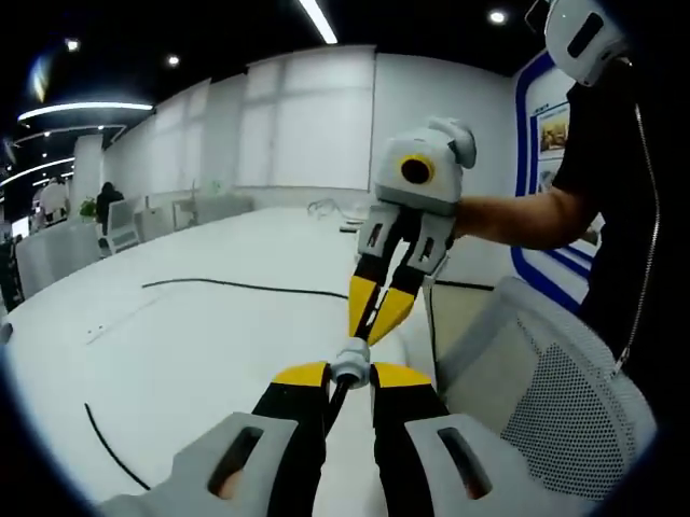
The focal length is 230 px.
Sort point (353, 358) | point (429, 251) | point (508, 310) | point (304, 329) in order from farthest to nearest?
1. point (304, 329)
2. point (508, 310)
3. point (429, 251)
4. point (353, 358)

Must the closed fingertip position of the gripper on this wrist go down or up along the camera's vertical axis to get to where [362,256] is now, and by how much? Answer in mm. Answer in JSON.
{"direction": "up", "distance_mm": 62}

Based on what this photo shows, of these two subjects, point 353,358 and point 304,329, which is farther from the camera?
point 304,329

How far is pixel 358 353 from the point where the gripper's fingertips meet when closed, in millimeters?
9

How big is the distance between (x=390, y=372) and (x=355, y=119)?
2645 mm

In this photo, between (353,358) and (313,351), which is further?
(313,351)

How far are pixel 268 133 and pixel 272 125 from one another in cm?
10.5

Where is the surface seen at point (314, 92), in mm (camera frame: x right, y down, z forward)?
(-407, -1988, 2127)

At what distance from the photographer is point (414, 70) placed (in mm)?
1807

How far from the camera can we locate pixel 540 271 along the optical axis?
144.0 centimetres

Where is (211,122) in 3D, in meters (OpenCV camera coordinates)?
(-1.992, -2.016, 2.416)

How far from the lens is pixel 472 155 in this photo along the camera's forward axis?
157 millimetres

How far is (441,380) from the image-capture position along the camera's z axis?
283 mm

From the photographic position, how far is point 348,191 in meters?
2.465

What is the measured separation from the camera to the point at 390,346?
34.7cm

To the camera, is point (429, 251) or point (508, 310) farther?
point (508, 310)

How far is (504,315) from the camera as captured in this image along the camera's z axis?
0.227 m

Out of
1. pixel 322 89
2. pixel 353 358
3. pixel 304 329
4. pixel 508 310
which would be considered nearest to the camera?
pixel 353 358

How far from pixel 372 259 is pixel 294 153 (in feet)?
8.688

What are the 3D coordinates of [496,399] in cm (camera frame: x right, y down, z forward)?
(16.7, 15.7, 18.2)

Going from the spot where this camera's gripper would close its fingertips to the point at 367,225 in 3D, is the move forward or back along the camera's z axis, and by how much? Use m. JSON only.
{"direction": "forward", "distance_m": 0.091}

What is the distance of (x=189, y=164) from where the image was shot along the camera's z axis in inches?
105.06

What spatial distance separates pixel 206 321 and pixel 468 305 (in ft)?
7.582

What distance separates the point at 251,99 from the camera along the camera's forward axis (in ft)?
7.373

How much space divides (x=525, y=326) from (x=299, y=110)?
9.422ft

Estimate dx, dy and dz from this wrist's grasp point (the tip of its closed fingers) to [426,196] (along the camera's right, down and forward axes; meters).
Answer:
(0.062, -0.113, 0.066)

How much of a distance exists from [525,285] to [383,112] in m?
2.495
